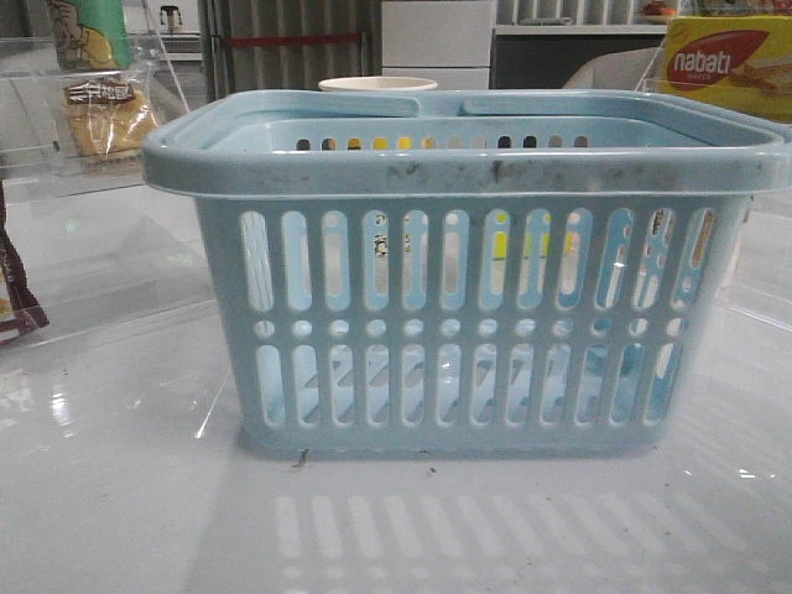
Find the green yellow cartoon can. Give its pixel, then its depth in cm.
(86, 35), 57.1 cm
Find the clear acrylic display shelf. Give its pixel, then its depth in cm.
(748, 78), 58.3 cm
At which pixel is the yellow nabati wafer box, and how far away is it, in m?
(740, 60), 0.586 m
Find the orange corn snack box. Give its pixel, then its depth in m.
(701, 245), 0.294 m
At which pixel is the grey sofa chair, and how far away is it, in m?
(626, 68), 1.626 m
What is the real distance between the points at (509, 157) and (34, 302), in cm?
41.0
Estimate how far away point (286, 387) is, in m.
0.33
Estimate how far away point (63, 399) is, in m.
0.41
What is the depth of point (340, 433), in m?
0.34
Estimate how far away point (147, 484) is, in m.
0.34
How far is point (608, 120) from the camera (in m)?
0.45
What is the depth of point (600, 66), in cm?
164.5
